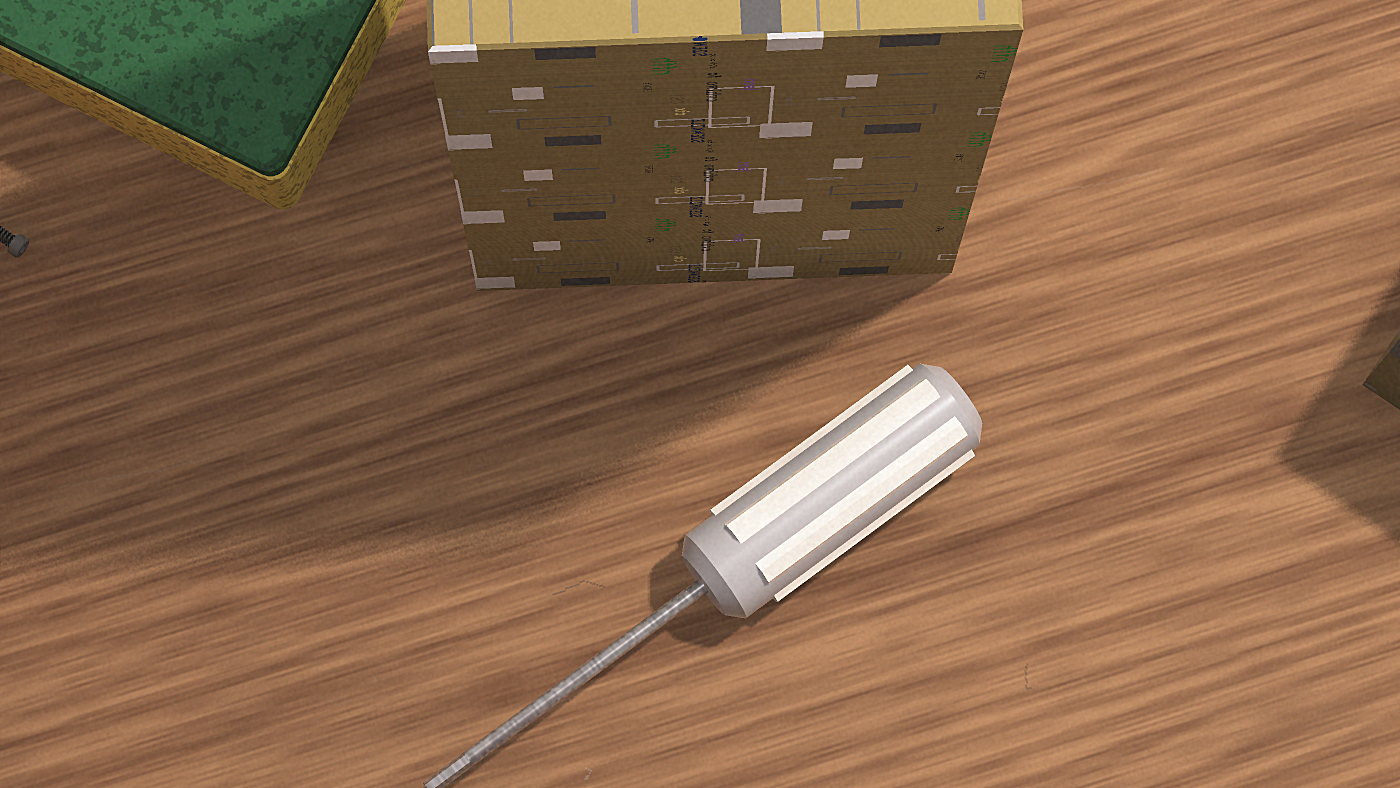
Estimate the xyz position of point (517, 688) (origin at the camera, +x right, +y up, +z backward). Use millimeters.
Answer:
(-37, -59, -856)

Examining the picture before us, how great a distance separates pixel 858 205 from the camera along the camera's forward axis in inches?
31.94

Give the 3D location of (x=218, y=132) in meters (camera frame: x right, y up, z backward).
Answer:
(-0.096, 0.052, -0.842)

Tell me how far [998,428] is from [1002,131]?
0.206ft

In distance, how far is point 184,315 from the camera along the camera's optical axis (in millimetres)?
870

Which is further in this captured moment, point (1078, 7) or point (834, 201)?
point (1078, 7)

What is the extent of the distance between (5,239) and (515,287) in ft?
0.345

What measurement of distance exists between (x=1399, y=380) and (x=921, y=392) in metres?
0.096

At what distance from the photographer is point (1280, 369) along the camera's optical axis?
87.0 centimetres

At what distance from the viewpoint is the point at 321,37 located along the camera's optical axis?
0.846m

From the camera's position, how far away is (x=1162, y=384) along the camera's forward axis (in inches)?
34.21

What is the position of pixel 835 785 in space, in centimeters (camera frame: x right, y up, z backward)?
(2.7, -7.9, -85.2)

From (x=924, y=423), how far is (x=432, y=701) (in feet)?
0.374

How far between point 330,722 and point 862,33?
226mm

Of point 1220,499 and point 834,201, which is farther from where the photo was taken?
point 1220,499

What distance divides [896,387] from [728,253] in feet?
0.142

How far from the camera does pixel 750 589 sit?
2.760 feet

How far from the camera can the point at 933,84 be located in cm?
72.7

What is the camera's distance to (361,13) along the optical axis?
0.847 meters

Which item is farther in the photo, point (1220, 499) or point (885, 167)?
point (1220, 499)

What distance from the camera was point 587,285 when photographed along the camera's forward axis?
870mm
